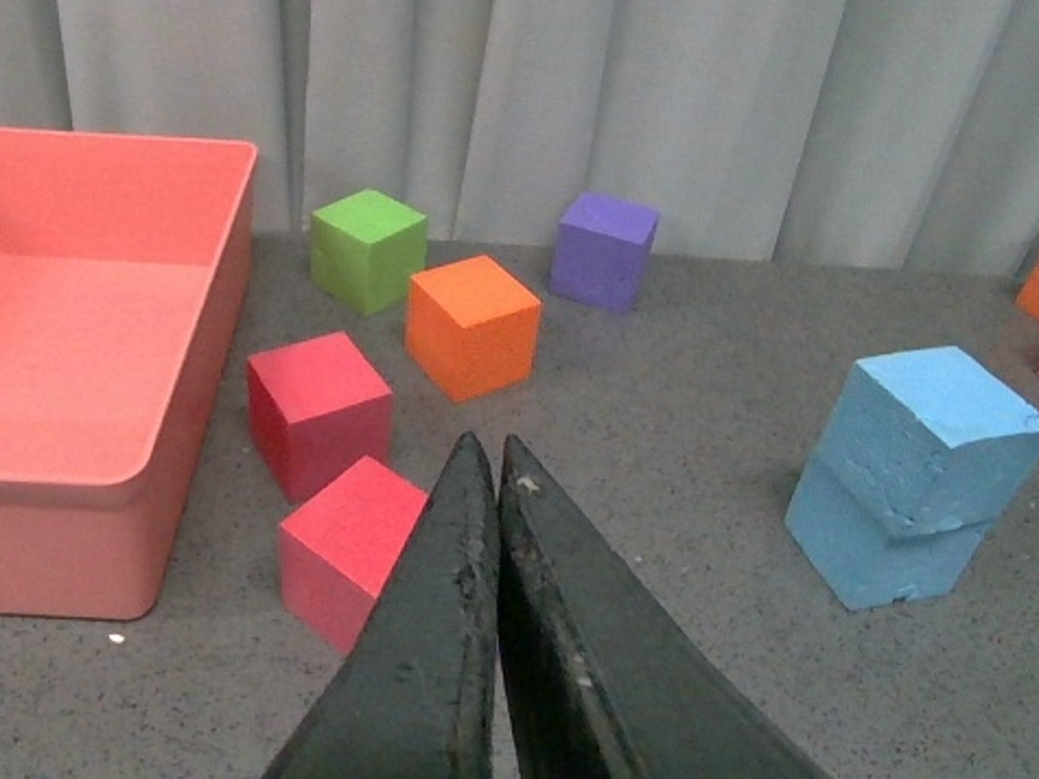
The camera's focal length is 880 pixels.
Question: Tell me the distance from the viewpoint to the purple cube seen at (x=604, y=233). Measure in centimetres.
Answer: 62.2 cm

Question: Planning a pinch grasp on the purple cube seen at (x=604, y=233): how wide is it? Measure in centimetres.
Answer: 6.5 cm

